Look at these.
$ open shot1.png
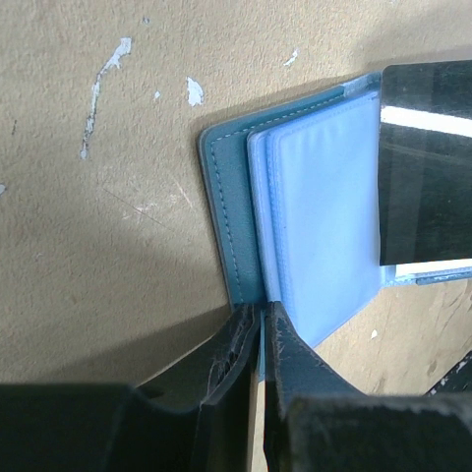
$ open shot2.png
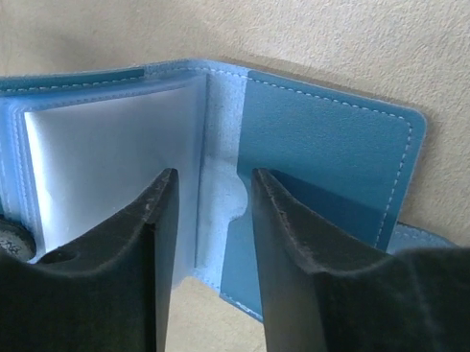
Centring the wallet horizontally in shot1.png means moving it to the left.
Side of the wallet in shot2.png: left.
